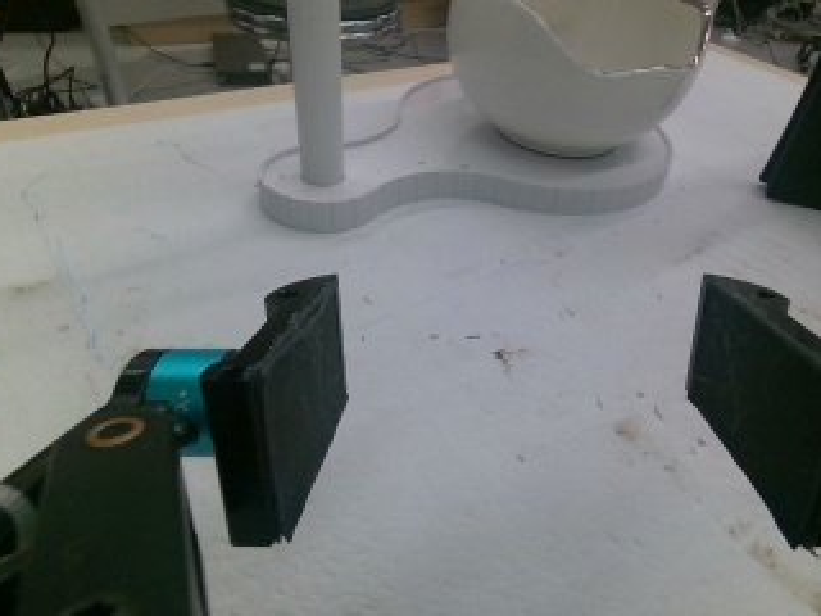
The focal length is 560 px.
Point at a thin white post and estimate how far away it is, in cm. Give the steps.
Pixel: (316, 137)
Opposite edges: (295, 94), (339, 92)
Size in the image = sqrt((339 - 295)^2 + (94 - 92)^2) = 44 px
True size ≈ 1.8 cm
Distance from the camera = focal length * true size / size in the image = 560 * 1.8 / 44 = 22.9 cm
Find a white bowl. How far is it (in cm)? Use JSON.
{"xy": [573, 68], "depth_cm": 25.4}
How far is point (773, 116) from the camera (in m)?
0.452
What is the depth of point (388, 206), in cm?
27.3
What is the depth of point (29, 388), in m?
0.173
